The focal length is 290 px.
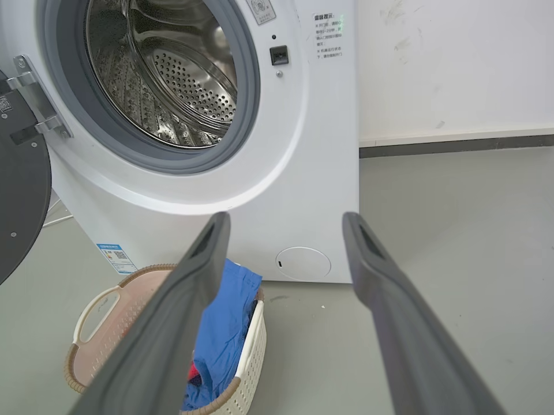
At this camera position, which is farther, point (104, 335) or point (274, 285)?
point (274, 285)

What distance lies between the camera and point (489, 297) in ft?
1.841

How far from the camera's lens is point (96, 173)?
555 millimetres

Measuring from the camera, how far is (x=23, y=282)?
0.860 meters

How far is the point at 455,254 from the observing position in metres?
0.657

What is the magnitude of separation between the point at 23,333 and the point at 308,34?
0.925m

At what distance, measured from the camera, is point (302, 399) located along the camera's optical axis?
0.483 m

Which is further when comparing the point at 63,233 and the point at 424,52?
the point at 63,233

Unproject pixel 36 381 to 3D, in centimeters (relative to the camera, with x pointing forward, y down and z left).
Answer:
(58.8, 36.9, 50.8)

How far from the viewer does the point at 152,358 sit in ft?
0.202

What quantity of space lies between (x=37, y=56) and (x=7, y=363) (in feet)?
2.217

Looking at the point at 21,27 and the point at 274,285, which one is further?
the point at 274,285

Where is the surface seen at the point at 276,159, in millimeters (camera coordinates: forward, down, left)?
(464, -78, 1)

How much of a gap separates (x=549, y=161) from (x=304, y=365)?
3.148 feet

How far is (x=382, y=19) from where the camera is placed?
2.600 feet

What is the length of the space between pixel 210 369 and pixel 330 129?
0.377m

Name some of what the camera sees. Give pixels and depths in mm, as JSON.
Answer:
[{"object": "white wall", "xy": [462, 64], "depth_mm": 819}]

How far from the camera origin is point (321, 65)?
1.150ft
